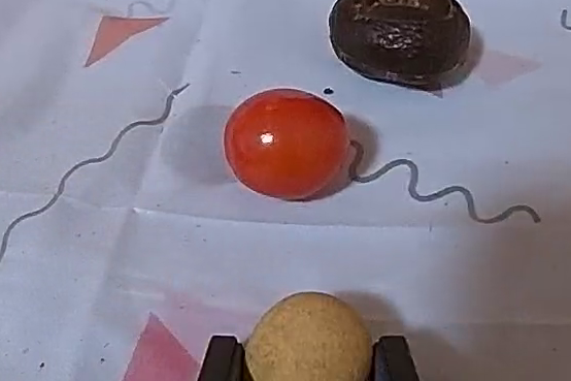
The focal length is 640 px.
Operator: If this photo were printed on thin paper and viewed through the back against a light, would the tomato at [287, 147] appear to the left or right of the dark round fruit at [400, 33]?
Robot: right
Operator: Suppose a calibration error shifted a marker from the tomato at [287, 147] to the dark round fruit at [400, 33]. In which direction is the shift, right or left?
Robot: right
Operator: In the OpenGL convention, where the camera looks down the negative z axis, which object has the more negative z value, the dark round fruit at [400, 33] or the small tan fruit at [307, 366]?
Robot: the dark round fruit
